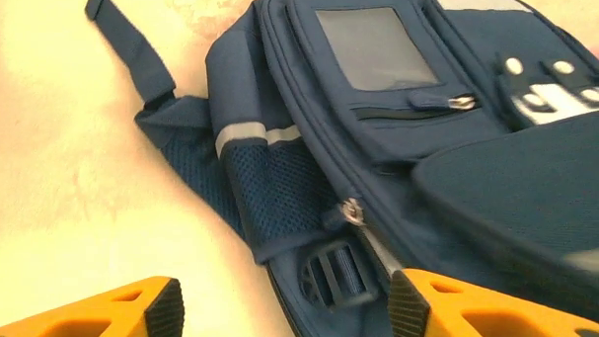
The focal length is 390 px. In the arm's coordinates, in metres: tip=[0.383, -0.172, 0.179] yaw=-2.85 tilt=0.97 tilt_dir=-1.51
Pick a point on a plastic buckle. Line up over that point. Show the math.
Plastic buckle: pixel (337, 273)
Going straight down, the gripper lands at: (197, 321)
Error right in the picture ≈ 0.065 m
Error up in the picture ≈ 0.022 m
Picture right, in the arm's axes = (cos(yaw), sin(yaw)) = (cos(-2.85), sin(-2.85)) = (-0.958, -0.287)
Picture up, in the arm's axes = (-sin(yaw), cos(yaw)) = (0.287, -0.958)
Move = error right × picture right + error up × picture up = 0.065 × (-0.958, -0.287) + 0.022 × (0.287, -0.958) = (-0.056, -0.040) m
New position = tip + move = (0.383, -0.172) + (-0.056, -0.040) = (0.327, -0.212) m
Distance to move = √((-0.056)² + (-0.040)²) = 0.069 m
Lined up before moving (within 0.02 m)? 0.069 ≥ 0.02, so no
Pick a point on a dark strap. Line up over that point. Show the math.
Dark strap: pixel (125, 37)
Going straight down, the gripper lands at: (197, 321)
Error right in the picture ≈ -0.073 m
Error up in the picture ≈ 0.186 m
Picture right, in the arm's axes = (cos(yaw), sin(yaw)) = (cos(-2.85), sin(-2.85)) = (-0.958, -0.287)
Picture up, in the arm's axes = (-sin(yaw), cos(yaw)) = (0.287, -0.958)
Move = error right × picture right + error up × picture up = -0.073 × (-0.958, -0.287) + 0.186 × (0.287, -0.958) = (0.123, -0.157) m
New position = tip + move = (0.383, -0.172) + (0.123, -0.157) = (0.506, -0.329) m
Distance to move = √(0.123² + (-0.157)²) = 0.199 m
Lined up before moving (within 0.02 m)? 0.199 ≥ 0.02, so no
